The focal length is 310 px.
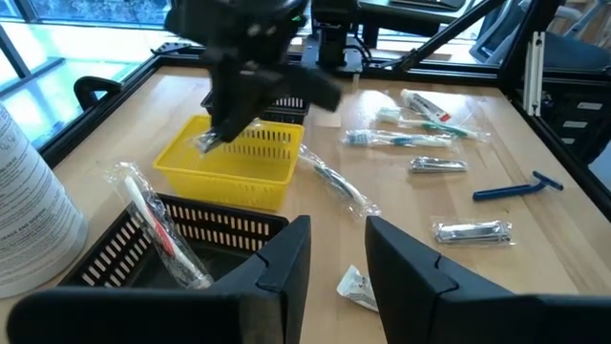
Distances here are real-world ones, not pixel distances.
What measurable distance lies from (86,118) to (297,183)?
0.351m

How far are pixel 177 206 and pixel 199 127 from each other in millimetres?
145

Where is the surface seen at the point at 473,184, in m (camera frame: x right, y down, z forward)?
(0.221, 0.013, 0.412)

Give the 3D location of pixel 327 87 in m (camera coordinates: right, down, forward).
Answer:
(0.017, -0.076, 0.268)

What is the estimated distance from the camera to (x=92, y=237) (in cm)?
32.8

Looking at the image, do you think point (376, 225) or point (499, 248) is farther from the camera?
point (499, 248)

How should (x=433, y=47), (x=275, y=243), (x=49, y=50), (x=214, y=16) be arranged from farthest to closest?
(x=49, y=50)
(x=433, y=47)
(x=214, y=16)
(x=275, y=243)

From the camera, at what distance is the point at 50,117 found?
2.141 metres

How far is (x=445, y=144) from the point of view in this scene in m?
0.471

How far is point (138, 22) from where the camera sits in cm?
309.5

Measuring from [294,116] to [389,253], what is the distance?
0.382m

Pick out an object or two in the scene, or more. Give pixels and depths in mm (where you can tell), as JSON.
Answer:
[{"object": "black basket", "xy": [191, 238]}, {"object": "wrapped toothbrush", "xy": [157, 225], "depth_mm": 278}]

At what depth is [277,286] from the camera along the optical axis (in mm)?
60

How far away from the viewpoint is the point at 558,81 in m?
0.618

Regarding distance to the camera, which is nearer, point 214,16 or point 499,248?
point 214,16

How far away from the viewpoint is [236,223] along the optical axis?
295mm

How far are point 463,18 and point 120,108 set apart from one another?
0.627m

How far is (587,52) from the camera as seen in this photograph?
1573 millimetres
